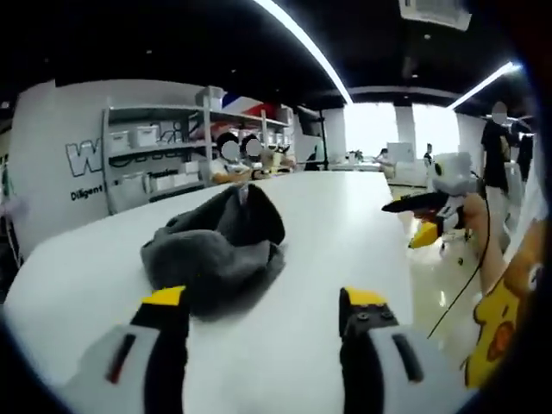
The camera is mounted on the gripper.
Q: Could you check if the spot at (209,113) is closer to the camera than 1 m? Return a boolean.
A: False
Q: How far into the scene is the spot at (324,98), counting from the camera?
A: The distance from the camera to the spot at (324,98) is 5.17 m.
Q: How far apart, point to point, are the spot at (324,98) and the spot at (221,256)?
A: Straight-line distance, the spot at (324,98) to the spot at (221,256): 6.49 m.
